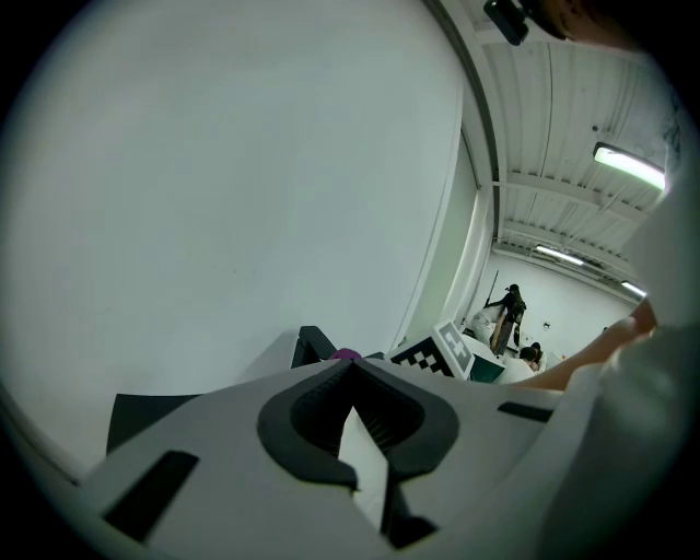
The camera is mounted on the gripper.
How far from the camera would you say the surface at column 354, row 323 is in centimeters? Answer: 49.1 cm.
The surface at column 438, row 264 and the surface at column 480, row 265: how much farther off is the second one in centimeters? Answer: 132.2 cm.
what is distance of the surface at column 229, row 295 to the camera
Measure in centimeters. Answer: 24.4 cm.
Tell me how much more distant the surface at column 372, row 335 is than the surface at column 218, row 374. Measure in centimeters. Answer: 32.5 cm.
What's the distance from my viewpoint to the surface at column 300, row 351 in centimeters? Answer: 28.0 cm.
